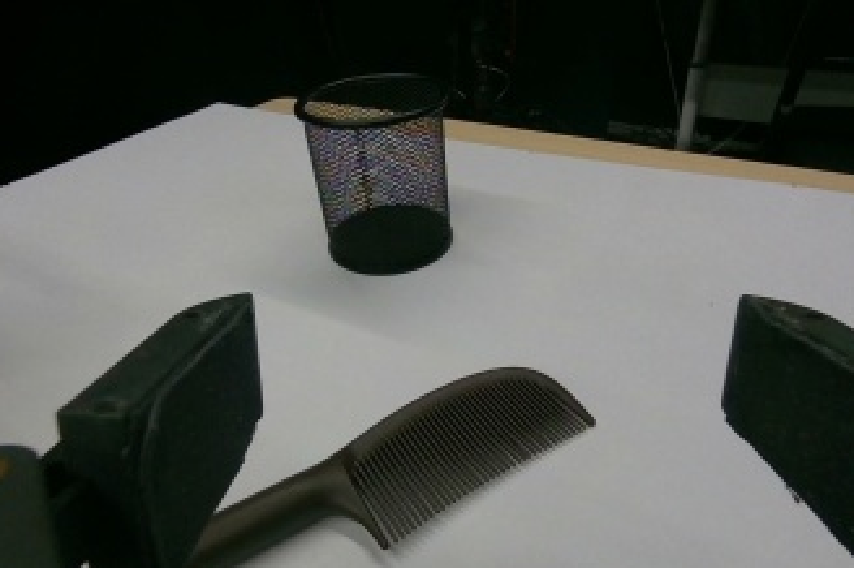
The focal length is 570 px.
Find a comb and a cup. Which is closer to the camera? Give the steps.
Comb: pixel (485, 423), depth ~ 24.2 cm
Cup: pixel (386, 139), depth ~ 30.2 cm
Comparison: 24.2 < 30.2
Closer: comb
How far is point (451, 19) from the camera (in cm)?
179.9
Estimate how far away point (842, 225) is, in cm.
36.1
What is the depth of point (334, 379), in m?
0.278
